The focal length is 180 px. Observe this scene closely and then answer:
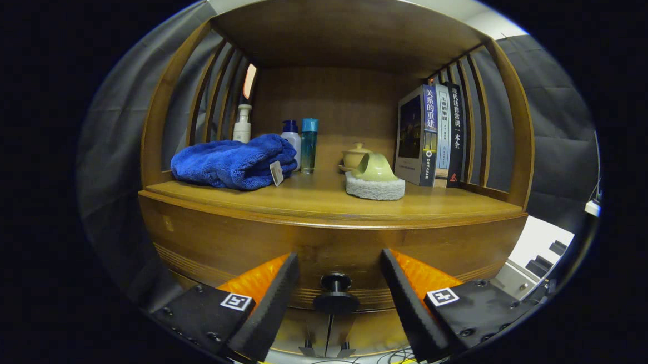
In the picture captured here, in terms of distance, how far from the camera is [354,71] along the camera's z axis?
46.9cm

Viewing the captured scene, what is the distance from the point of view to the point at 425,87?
29.6cm

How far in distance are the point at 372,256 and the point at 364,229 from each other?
31 mm

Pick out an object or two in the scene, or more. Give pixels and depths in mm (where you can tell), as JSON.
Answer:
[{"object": "blue towel", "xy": [230, 162], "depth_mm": 201}, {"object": "small lidded cup", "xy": [356, 156]}, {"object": "grey sponge", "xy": [375, 181], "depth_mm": 215}]

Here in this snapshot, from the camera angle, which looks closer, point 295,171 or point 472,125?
point 472,125

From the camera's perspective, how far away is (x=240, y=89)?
15.69 inches

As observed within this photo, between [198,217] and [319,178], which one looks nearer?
[198,217]

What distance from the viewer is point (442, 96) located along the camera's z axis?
0.950ft

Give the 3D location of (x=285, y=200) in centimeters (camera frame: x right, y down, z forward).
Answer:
(-4.2, 2.2, 19.5)

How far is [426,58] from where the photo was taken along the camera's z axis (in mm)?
316

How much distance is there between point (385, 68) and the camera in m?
0.438

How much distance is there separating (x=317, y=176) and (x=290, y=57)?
42.0cm

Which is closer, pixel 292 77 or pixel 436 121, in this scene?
pixel 436 121

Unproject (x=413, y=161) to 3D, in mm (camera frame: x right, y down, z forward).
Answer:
(197, -52, 365)

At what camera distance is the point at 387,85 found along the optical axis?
18.52 inches

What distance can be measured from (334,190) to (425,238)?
0.478 ft

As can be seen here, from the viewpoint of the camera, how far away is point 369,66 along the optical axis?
442 millimetres

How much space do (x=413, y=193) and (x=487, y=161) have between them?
7.19 inches
